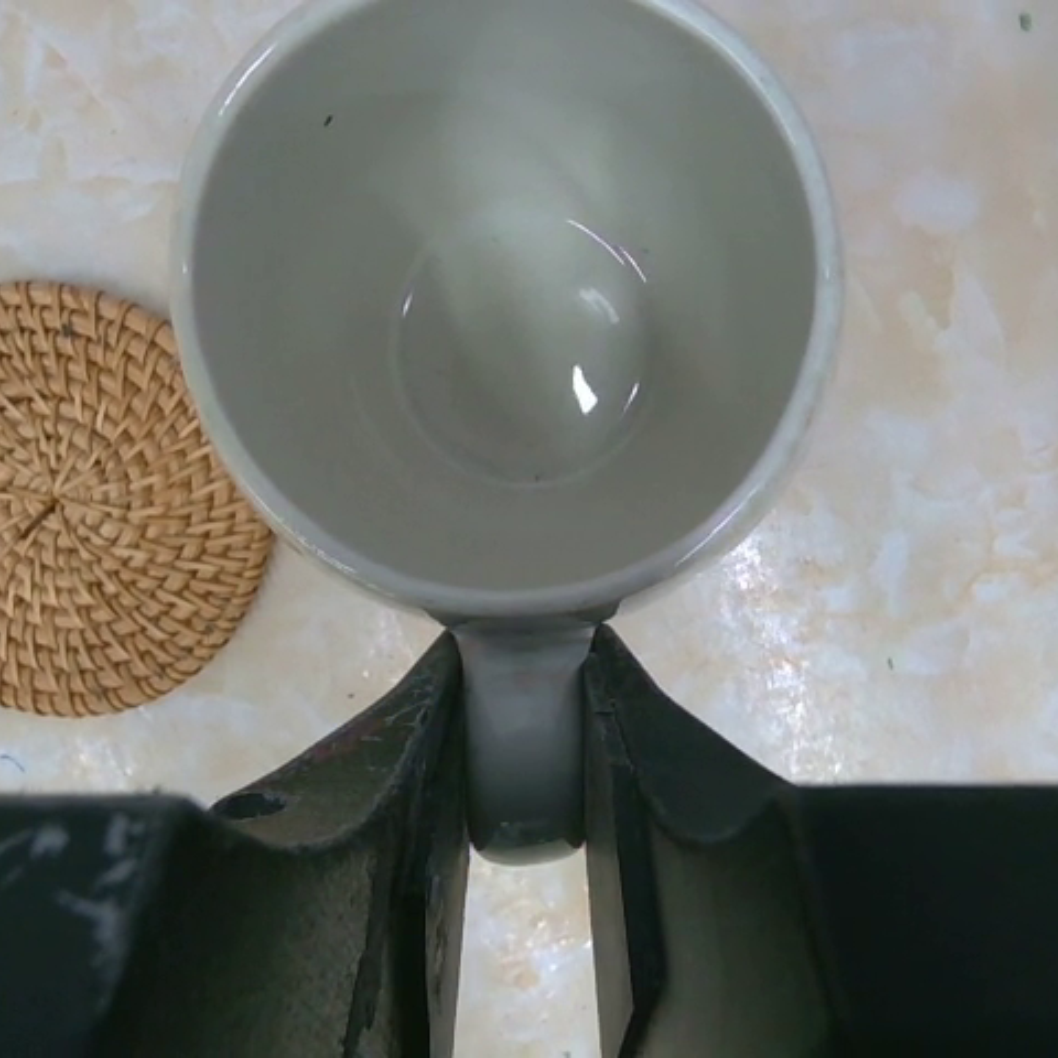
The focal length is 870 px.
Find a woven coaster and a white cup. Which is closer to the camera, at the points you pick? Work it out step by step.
Woven coaster: at (56, 545), depth ≈ 19.4 cm
White cup: at (505, 303), depth ≈ 16.3 cm
Comparison: 16.3 < 19.4
Closer: white cup
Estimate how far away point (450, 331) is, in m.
0.161
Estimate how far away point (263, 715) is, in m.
0.201
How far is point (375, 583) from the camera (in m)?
0.107
